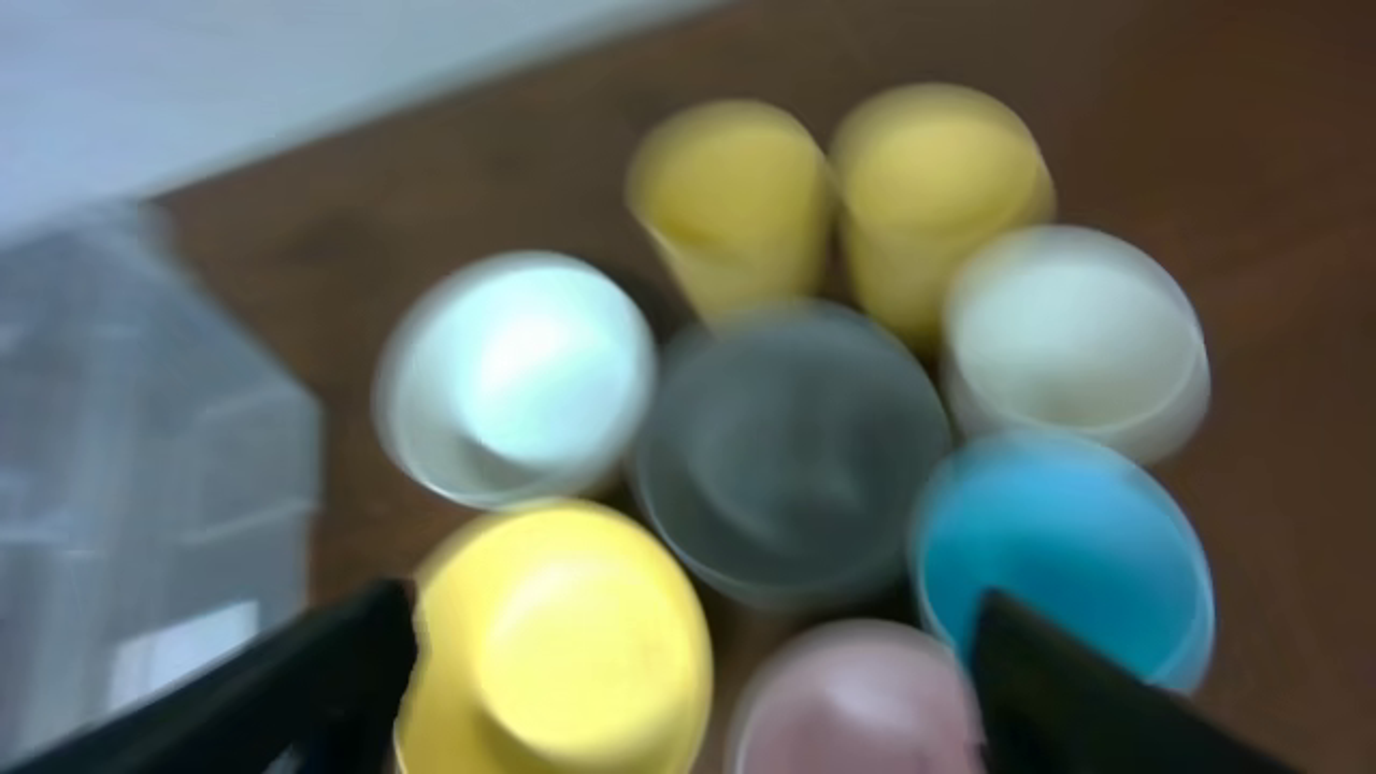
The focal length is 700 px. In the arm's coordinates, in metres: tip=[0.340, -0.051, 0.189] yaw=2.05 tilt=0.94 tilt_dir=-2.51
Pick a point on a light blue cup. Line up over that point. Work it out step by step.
Light blue cup: at (1054, 525)
Going straight down, the gripper lands at: (767, 705)
Gap right in the picture ~ 0.101 m
Gap up in the picture ~ 0.062 m
Picture right, in the arm's axes = (cos(yaw), sin(yaw)) = (cos(2.05), sin(2.05)) = (-0.461, 0.887)
Picture up, in the arm's axes = (-sin(yaw), cos(yaw)) = (-0.887, -0.461)
Move = gap right * picture right + gap up * picture up = 0.101 * (-0.461, 0.887) + 0.062 * (-0.887, -0.461) = (-0.102, 0.061) m
Target = tip + move = (0.340, -0.051) + (-0.102, 0.061) = (0.238, 0.010) m
Length of the move = sqrt((-0.102)**2 + 0.061**2) = 0.119 m
Already lined up (within 0.02 m)? 0.119 >= 0.02, so no
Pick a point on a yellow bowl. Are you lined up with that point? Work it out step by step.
Yellow bowl: at (562, 680)
Going straight down, the gripper lands at: (767, 705)
Gap right in the picture ~ -0.090 m
Gap up in the picture ~ 0.015 m
Picture right, in the arm's axes = (cos(yaw), sin(yaw)) = (cos(2.05), sin(2.05)) = (-0.461, 0.887)
Picture up, in the arm's axes = (-sin(yaw), cos(yaw)) = (-0.887, -0.461)
Move = gap right * picture right + gap up * picture up = -0.090 * (-0.461, 0.887) + 0.015 * (-0.887, -0.461) = (0.028, -0.087) m
Target = tip + move = (0.340, -0.051) + (0.028, -0.087) = (0.368, -0.138) m
Length of the move = sqrt(0.028**2 + (-0.087)**2) = 0.091 m
Lined up (within 0.02 m)? 0.091 >= 0.02, so no
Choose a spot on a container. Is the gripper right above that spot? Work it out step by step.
Container: at (117, 517)
Going straight down, the gripper lands at: (767, 705)
Gap right in the picture ~ -0.339 m
Gap up in the picture ~ 0.093 m
Picture right, in the arm's axes = (cos(yaw), sin(yaw)) = (cos(2.05), sin(2.05)) = (-0.461, 0.887)
Picture up, in the arm's axes = (-sin(yaw), cos(yaw)) = (-0.887, -0.461)
Move = gap right * picture right + gap up * picture up = -0.339 * (-0.461, 0.887) + 0.093 * (-0.887, -0.461) = (0.074, -0.344) m
Target = tip + move = (0.340, -0.051) + (0.074, -0.344) = (0.414, -0.395) m
Length of the move = sqrt(0.074**2 + (-0.344)**2) = 0.352 m
Lined up (within 0.02 m)? 0.352 >= 0.02, so no
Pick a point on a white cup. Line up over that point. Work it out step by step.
White cup: at (1078, 357)
Going straight down, the gripper lands at: (767, 705)
Gap right in the picture ~ 0.126 m
Gap up in the picture ~ 0.130 m
Picture right, in the arm's axes = (cos(yaw), sin(yaw)) = (cos(2.05), sin(2.05)) = (-0.461, 0.887)
Picture up, in the arm's axes = (-sin(yaw), cos(yaw)) = (-0.887, -0.461)
Move = gap right * picture right + gap up * picture up = 0.126 * (-0.461, 0.887) + 0.130 * (-0.887, -0.461) = (-0.173, 0.052) m
Target = tip + move = (0.340, -0.051) + (-0.173, 0.052) = (0.167, 0.001) m
Length of the move = sqrt((-0.173)**2 + 0.052**2) = 0.181 m
Already lined up (within 0.02 m)? 0.181 >= 0.02, so no
